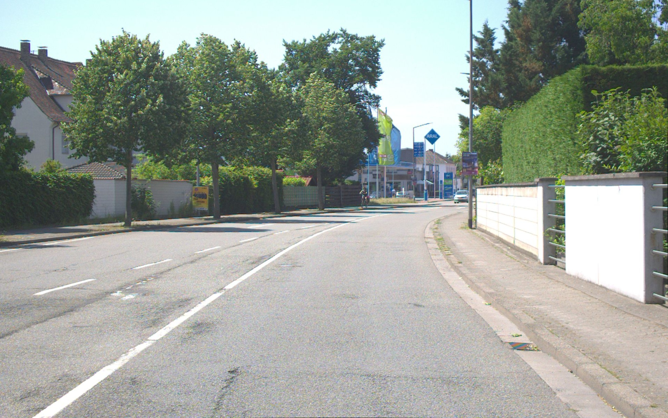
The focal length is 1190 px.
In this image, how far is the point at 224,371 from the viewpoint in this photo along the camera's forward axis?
9.87m

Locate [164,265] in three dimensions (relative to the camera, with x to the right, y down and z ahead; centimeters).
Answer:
(-334, 119, 2375)

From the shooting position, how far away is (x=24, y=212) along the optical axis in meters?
43.6

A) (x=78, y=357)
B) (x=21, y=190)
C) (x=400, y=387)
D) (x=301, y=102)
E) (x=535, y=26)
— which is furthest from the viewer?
(x=301, y=102)

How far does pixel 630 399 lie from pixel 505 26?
5588cm

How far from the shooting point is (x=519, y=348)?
1158 centimetres

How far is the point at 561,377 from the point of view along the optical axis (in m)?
9.82

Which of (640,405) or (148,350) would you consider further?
(148,350)

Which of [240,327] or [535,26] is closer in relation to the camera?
[240,327]

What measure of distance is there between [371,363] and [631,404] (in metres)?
2.77

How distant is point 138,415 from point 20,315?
6.73 meters

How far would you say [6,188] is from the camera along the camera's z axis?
42281 mm

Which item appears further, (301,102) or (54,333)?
(301,102)

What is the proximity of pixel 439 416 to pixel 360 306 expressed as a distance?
742cm

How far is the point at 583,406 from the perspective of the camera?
8.58 m

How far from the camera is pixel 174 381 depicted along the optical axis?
369 inches

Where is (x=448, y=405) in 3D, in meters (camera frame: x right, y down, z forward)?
(0.82, 1.41, 8.39)

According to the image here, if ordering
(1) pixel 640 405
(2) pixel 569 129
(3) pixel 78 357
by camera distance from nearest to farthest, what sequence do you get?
(1) pixel 640 405 < (3) pixel 78 357 < (2) pixel 569 129

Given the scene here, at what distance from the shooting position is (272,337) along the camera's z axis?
12.3 m

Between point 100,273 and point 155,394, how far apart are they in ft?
42.1

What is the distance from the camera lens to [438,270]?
22.6 meters

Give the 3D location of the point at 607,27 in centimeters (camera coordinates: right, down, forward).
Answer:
(1233, -787, 5330)

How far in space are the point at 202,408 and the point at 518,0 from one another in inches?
2755
